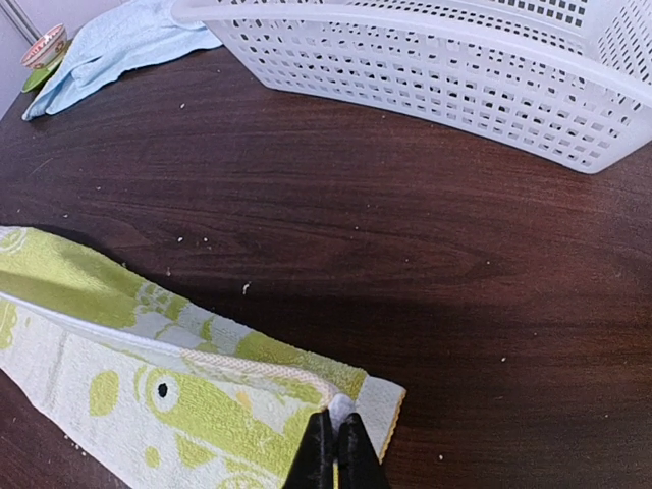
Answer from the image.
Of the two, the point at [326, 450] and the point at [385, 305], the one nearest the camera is the point at [326, 450].
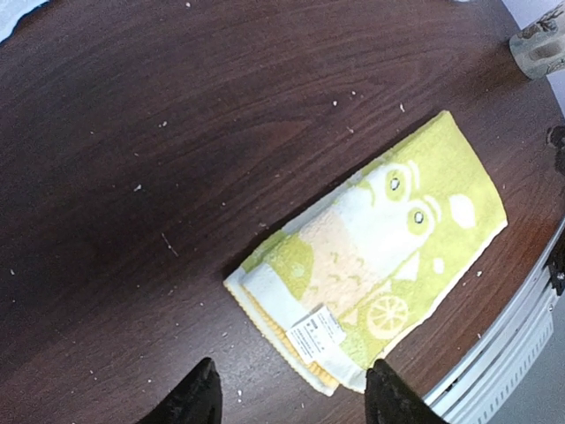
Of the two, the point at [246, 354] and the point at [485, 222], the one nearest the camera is the point at [246, 354].
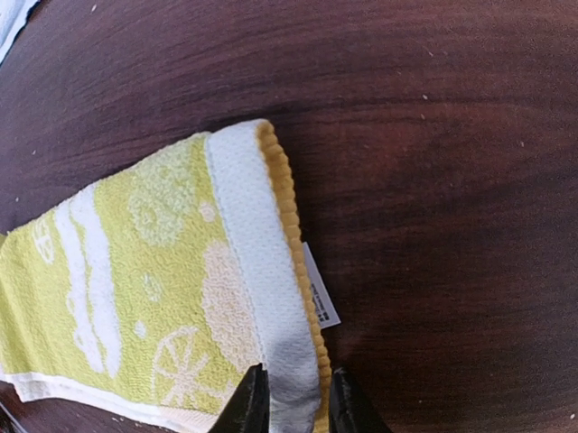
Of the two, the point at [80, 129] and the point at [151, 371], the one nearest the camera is the point at [151, 371].
